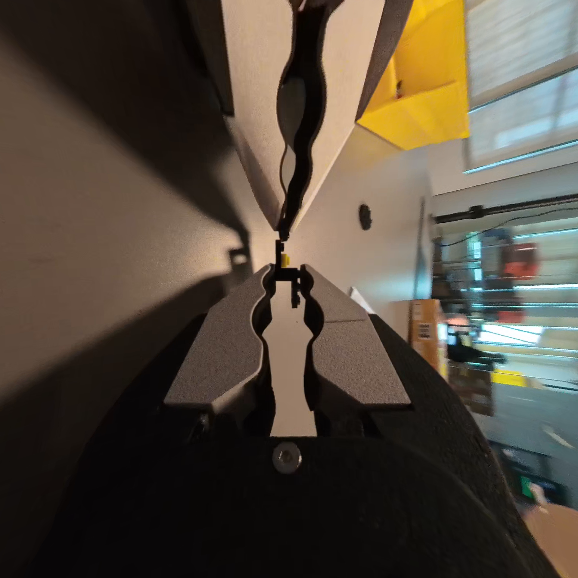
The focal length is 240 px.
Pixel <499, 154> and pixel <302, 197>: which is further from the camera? pixel <499, 154>
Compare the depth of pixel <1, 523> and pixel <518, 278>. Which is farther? pixel <518, 278>
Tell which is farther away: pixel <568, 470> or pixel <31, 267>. pixel <568, 470>
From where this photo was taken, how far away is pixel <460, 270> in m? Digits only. 3.86
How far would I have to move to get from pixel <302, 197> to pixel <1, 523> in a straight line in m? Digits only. 0.16
